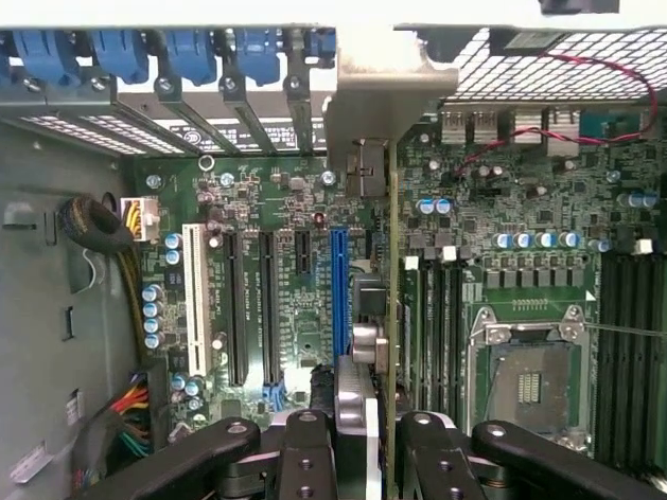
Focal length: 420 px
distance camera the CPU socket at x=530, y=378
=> 10.0 in
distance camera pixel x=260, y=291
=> 9.6 in
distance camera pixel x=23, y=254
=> 6.2 in
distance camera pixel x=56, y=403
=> 6.9 in
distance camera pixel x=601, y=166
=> 9.8 in
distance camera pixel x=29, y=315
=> 6.3 in
